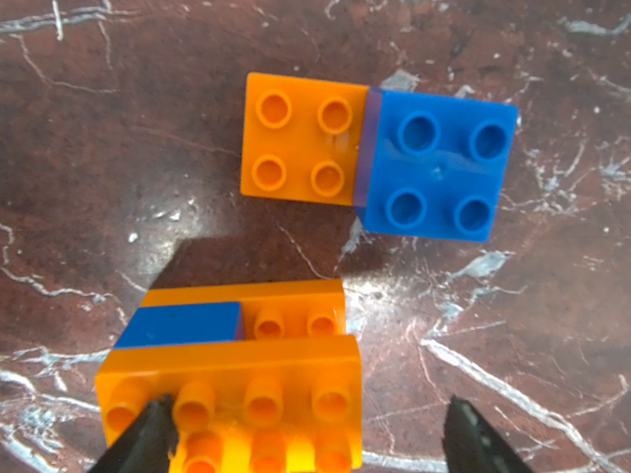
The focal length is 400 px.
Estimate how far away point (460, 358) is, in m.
0.142
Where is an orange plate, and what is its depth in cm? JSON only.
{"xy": [287, 309], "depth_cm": 12.1}
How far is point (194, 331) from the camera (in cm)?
10.7
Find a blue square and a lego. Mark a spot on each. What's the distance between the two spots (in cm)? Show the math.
Blue square: pixel (436, 154), depth ≈ 9.2 cm
Lego: pixel (302, 116), depth ≈ 10.7 cm
Difference across the image ≈ 3.3 cm
Depth difference = 10.7 − 9.2 = 1.5 cm
Straight-line distance = √(difference across the image² + depth difference²) = √(3.3² + 1.5²) = 3.6 cm
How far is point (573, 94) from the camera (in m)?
0.119
